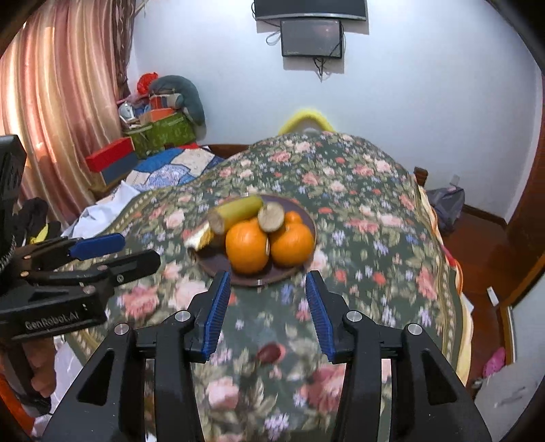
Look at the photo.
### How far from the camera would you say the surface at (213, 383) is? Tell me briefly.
Looks like 7in.

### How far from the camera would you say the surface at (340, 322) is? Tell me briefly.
Looks like 3in.

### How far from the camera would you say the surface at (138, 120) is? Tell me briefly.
Looks like 53in.

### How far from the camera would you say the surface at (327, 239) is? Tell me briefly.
Looks like 13in.

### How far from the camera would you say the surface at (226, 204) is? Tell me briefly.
Looks like 11in.

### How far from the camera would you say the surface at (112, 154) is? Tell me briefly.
Looks like 34in.

